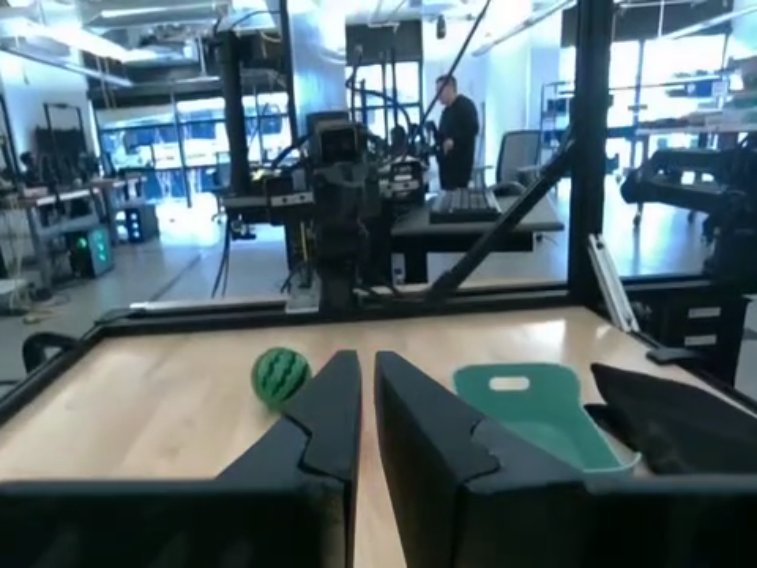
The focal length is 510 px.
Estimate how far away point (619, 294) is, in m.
0.690
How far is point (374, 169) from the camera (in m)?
0.580
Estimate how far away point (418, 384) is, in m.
0.088
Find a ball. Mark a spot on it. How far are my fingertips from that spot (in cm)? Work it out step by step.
Where the fingertips would meet: at (369, 378), depth ~ 11.0 cm
Ball: at (281, 371), depth ~ 51.2 cm
Forward = object depth - fingertip depth = 51.2 - 11.0 = 40.2 cm
Right of the fingertips ~ -5.1 cm
Down from the fingertips ~ 6.4 cm
Total distance = sqrt(forward**2 + right**2 + down**2) = sqrt(40.2**2 + (-5.1)**2 + 6.4**2) = 41.0 cm
